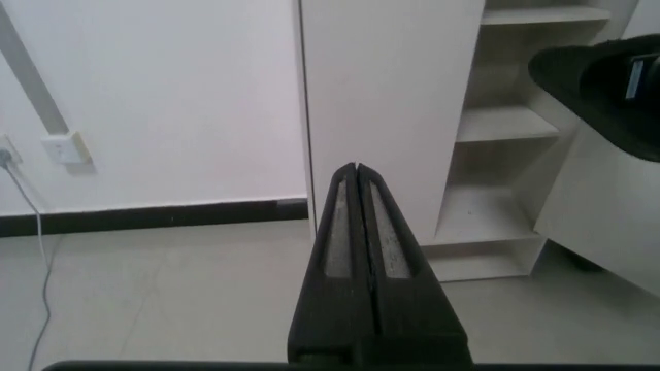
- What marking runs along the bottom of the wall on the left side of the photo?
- A dark horizontal band
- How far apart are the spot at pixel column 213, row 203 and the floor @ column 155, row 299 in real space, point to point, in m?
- roughly 0.214 m
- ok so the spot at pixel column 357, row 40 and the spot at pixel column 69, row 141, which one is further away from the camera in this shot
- the spot at pixel column 69, row 141
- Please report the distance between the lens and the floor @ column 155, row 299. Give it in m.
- roughly 0.618 m
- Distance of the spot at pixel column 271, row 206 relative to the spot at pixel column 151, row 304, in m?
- roughly 0.292 m
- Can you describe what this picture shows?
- A black gripper points toward a pale floor, with a white wall and a white cabinet with an open door and empty-looking shelves behind it.
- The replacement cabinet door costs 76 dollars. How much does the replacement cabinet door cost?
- The replacement cabinet door costs 76 dollars.
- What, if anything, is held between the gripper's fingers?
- The gripper isn't holding anything.
